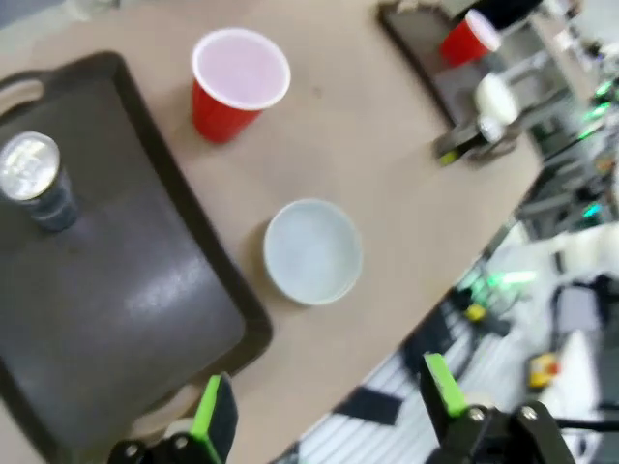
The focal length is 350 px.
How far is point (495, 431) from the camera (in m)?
0.082
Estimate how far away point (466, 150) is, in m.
0.521
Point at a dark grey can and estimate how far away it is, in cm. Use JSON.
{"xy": [38, 185], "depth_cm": 18.3}
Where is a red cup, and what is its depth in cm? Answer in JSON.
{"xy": [237, 81], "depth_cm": 31.2}
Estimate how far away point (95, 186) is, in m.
0.290
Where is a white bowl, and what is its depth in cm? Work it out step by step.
Location: (314, 251)
Edges: (312, 199), (312, 305)
Apparent size = 305 - 199 = 106 px
Actual size ≈ 12.2 cm
Depth = focal length * actual size / apparent size = 350 * 12.2 / 106 = 40.3 cm
